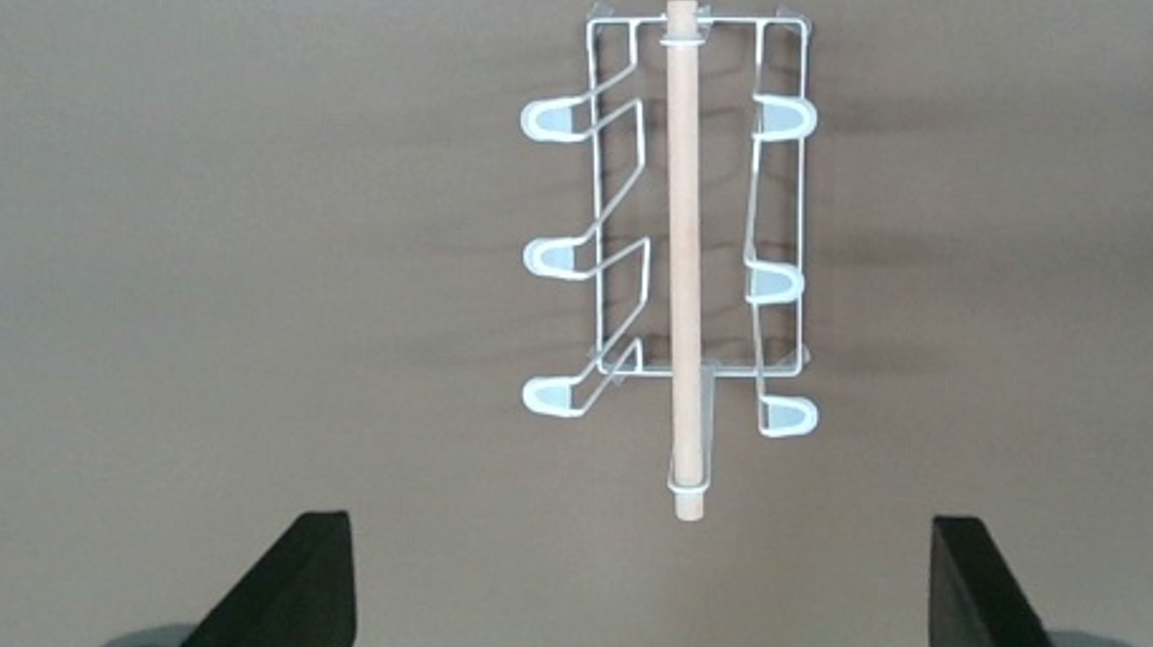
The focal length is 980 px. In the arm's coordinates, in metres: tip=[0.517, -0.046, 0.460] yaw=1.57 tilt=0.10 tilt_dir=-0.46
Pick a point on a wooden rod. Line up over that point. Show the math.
Wooden rod: at (681, 11)
Spot straight below the gripper: (720, 173)
Offset right in the image ≈ -0.011 m
Offset up in the image ≈ 0.098 m
Image right, in the arm's axes = (cos(yaw), sin(yaw)) = (cos(1.57), sin(1.57)) = (0.001, 1.000)
Image up, in the arm's axes = (-sin(yaw), cos(yaw)) = (-1.000, 0.001)
Move = offset right · image right + offset up · image up = -0.011 · (0.001, 1.000) + 0.098 · (-1.000, 0.001) = (-0.098, -0.011) m
Goal = tip + move = (0.517, -0.046) + (-0.098, -0.011) = (0.419, -0.057) m
Length of the move = √((-0.098)² + (-0.011)²) = 0.099 m
Lined up before moving (within 0.02 m)? 0.099 ≥ 0.02, so no
